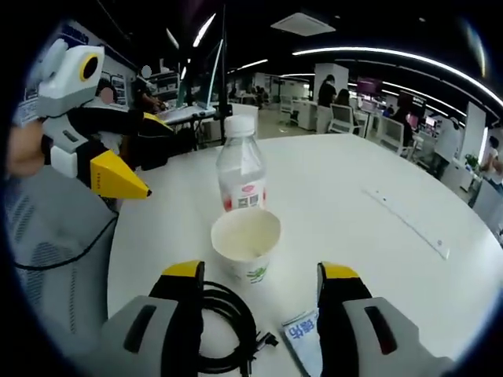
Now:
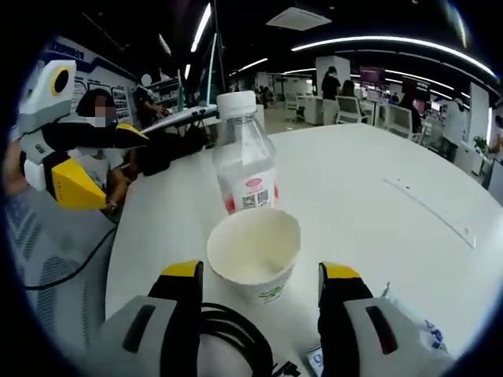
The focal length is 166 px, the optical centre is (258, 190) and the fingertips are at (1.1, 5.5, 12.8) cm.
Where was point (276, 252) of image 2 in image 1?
[261, 242]
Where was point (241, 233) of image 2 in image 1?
[236, 226]
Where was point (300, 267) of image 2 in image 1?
[280, 258]
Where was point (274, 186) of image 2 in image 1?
[263, 191]
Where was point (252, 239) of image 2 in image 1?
[244, 231]
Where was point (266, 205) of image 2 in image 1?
[256, 206]
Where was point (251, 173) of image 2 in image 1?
[247, 181]
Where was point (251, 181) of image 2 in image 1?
[246, 187]
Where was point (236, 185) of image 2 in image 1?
[234, 189]
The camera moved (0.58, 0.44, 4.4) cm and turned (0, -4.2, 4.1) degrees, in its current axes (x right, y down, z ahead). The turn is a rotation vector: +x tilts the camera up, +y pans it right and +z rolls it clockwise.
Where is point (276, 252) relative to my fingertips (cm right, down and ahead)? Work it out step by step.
In image 1: (261, 242)
Lens distortion: small
With the camera's turn undone = (261, 242) rotated by (0, 4.2, -4.1) degrees = (277, 241)
Disparity in y = 241 - 252 = -11 px
Pixels from centre = 241 - 190 = 51 px
Depth = (focal length · move down - pixels from centre · move ahead) / disparity = (166 · 0.44 - 51 · 4.4) / (-11) = (73.04 - 224.4) / (-11) = -151.36 / (-11) = 13.8 cm
Right of the camera ≈ 1.5 cm
Down from the camera ≈ 5.3 cm
Offset = (right, down, depth) - fingertips = (1.5, 5.3, 13.8) - (1.1, 5.5, 12.8) = (0.4, -0.2, 1.0) cm
Between the fingers? maybe
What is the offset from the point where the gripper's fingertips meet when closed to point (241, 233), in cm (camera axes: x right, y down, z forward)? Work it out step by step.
In image 1: (236, 226)
Lens distortion: too large to triangulate
Estimated depth ≈ 13.9 cm
Right of the camera = (x - centre x) · depth / focal length = (241 - 258) · 13.9 / 166 = -1.4 cm
Down from the camera = (y - centre y) · depth / focal length = (233 - 190) · 13.9 / 166 = 3.6 cm
Offset = (right, down, depth) - fingertips = (-1.4, 3.6, 13.9) - (1.1, 5.5, 12.8) = (-2.5, -1.9, 1.1) cm
Between the fingers? no
